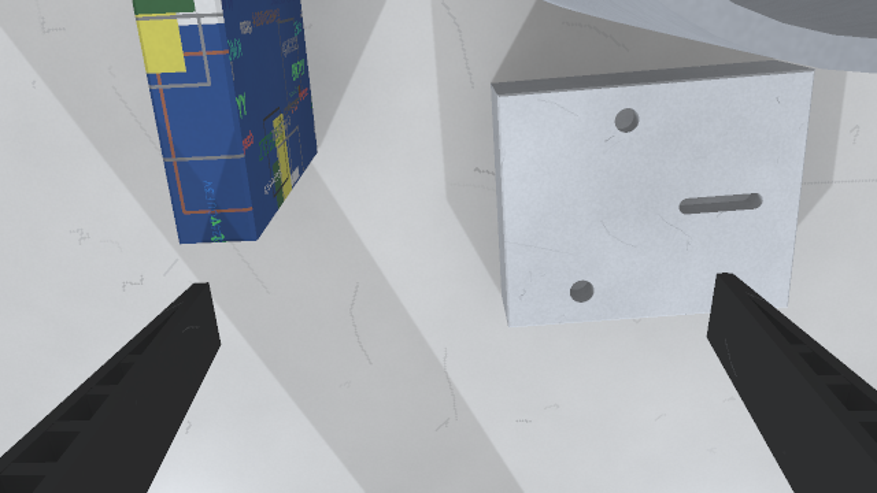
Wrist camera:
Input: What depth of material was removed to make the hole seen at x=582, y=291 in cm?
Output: 0.8 centimetres
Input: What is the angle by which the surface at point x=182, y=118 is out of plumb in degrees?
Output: 90°
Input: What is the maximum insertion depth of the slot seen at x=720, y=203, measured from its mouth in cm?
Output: 0.8 centimetres
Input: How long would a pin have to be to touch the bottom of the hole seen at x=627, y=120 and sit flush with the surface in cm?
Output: 0.5 centimetres
